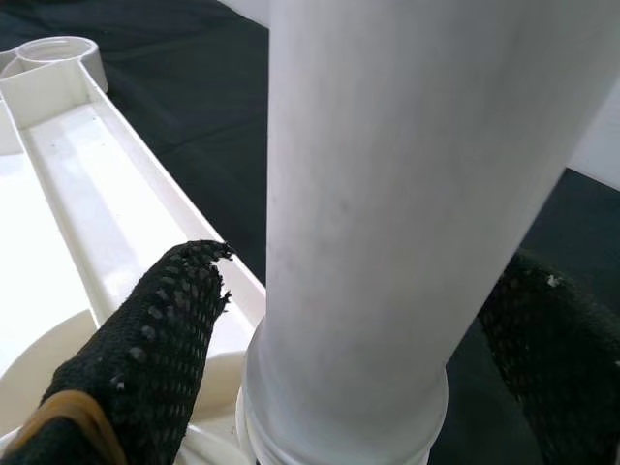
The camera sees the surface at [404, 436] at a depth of 8 cm.
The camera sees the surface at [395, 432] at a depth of 7 cm.
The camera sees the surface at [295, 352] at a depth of 7 cm.
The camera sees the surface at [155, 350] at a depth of 6 cm.
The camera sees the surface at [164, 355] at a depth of 6 cm.
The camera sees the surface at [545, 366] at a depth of 7 cm.
